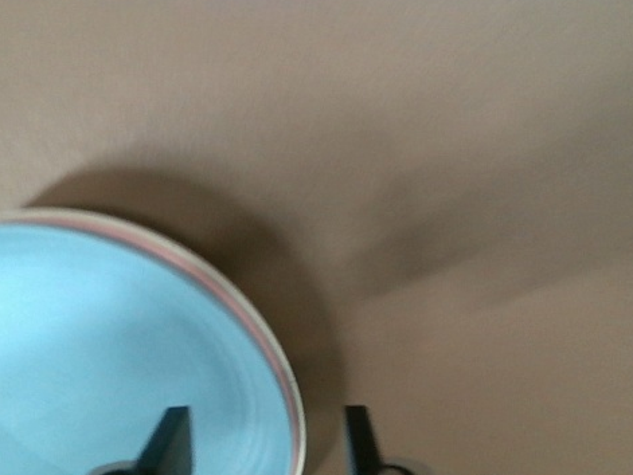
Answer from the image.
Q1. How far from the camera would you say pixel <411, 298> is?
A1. Around 0.223 m.

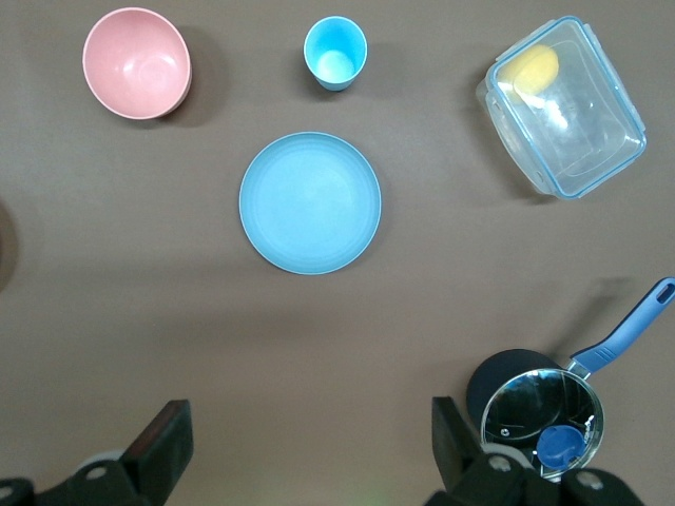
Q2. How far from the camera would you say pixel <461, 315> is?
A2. Around 0.617 m.

